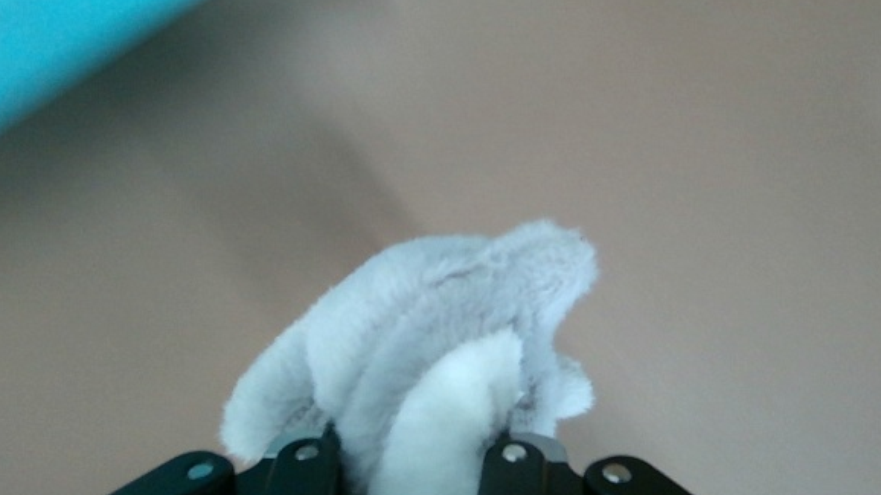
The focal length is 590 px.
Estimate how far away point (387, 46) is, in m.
0.333
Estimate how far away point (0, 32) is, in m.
0.263
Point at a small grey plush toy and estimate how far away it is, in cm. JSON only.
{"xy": [429, 357], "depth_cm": 12.6}
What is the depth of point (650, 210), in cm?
34.2
